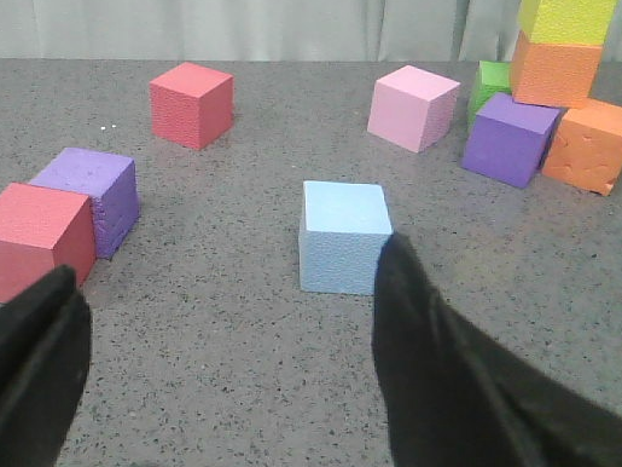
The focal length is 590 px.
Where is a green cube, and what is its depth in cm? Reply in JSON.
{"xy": [492, 79], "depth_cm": 61.5}
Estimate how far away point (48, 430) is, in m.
0.094
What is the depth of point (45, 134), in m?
0.621
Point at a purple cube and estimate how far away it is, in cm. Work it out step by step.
Position in the image: (105, 176)
Edge pixels: (63, 151), (131, 225)
Apparent size = sqrt((131 - 63)^2 + (225 - 151)^2) = 100 px
Real size: about 8.1 cm
Depth = focal length * real size / apparent size = 590 * 8.1 / 100 = 47.8 cm
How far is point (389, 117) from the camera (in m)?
0.613
